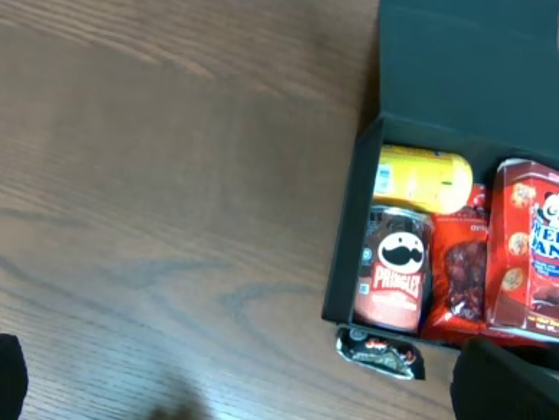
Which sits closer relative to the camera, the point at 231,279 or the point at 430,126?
the point at 430,126

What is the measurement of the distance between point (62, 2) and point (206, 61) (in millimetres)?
172

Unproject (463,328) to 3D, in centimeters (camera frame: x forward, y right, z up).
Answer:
(43.0, 16.0, -10.3)

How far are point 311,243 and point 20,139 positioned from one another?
31.3cm

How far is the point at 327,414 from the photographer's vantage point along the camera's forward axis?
1.461 feet

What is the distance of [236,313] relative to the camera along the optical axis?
450 mm

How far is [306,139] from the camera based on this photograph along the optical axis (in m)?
0.486

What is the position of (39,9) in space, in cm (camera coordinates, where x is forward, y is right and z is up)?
(47.4, -25.9, 21.7)

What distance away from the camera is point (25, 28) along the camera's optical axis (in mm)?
469

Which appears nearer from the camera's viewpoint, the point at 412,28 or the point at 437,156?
the point at 437,156

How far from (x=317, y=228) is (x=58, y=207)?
10.17 inches

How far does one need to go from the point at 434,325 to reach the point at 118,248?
0.986 feet

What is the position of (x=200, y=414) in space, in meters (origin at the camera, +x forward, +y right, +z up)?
(0.431, -0.073, -0.189)

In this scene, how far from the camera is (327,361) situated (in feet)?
1.487

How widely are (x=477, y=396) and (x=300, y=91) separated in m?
0.433

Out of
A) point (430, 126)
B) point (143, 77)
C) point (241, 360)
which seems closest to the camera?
point (430, 126)

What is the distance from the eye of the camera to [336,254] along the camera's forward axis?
46.9 cm

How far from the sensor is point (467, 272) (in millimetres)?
446

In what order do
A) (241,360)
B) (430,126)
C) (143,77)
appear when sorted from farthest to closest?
(143,77) > (241,360) > (430,126)

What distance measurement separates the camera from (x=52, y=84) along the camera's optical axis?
463mm

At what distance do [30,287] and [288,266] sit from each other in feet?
0.819

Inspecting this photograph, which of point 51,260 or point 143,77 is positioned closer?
point 51,260

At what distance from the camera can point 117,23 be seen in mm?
482
